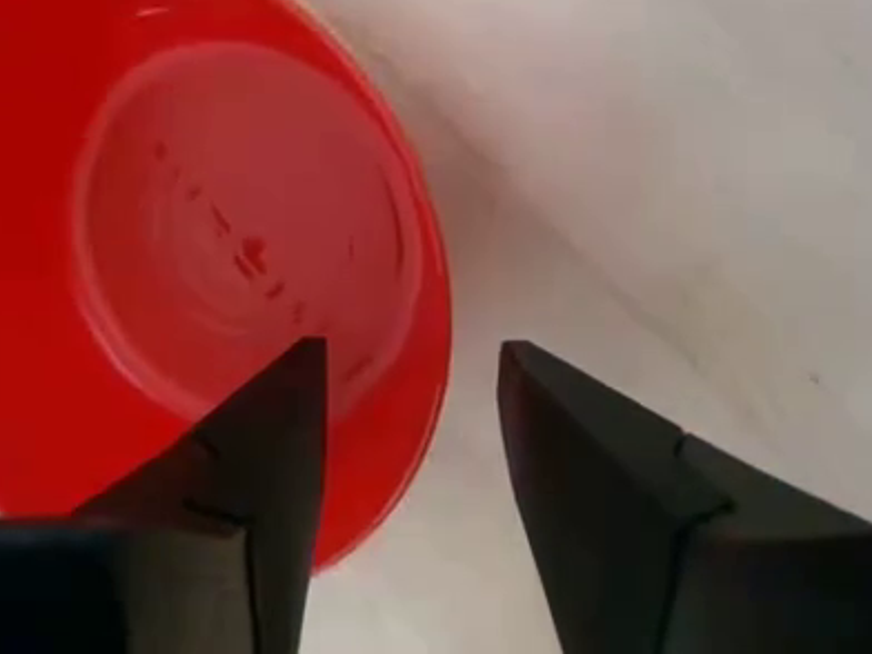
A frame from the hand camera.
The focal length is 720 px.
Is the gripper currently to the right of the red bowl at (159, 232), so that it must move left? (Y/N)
Y
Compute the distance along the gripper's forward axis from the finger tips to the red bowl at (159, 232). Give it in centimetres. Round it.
6
